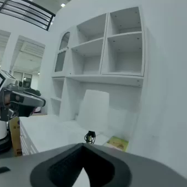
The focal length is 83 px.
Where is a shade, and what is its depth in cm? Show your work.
Pixel: (94, 108)
Edges: (90, 130), (96, 91)
Span in the image = √((96 − 90)² + (130 − 91)²) = 39 px
Actual span ≈ 17.0 cm
Depth = focal length × actual span ÷ span in the image = 83 × 17.0 ÷ 39 = 36.2 cm
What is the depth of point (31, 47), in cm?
226.0
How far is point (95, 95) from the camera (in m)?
0.349
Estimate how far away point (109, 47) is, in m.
0.582
